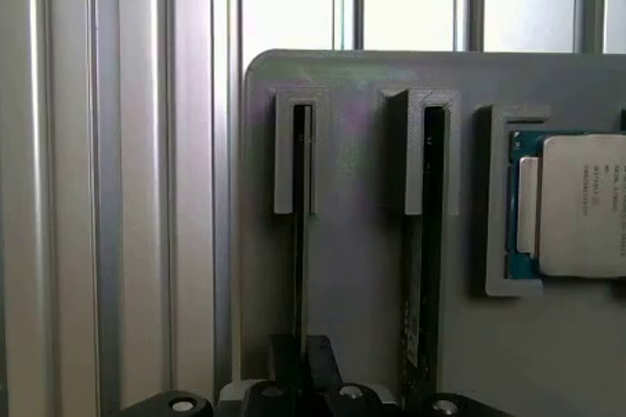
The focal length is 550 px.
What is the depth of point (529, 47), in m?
0.177
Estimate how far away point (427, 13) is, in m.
0.177
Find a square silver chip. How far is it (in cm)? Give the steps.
Pixel: (604, 182)
Edge pixels: (600, 276), (605, 134)
Span in the image = sqrt((605 - 600)^2 + (276 - 134)^2) = 142 px
True span ≈ 4.2 cm
Distance = focal length * true span / span in the image = 550 * 4.2 / 142 = 16.3 cm
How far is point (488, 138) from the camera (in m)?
0.162
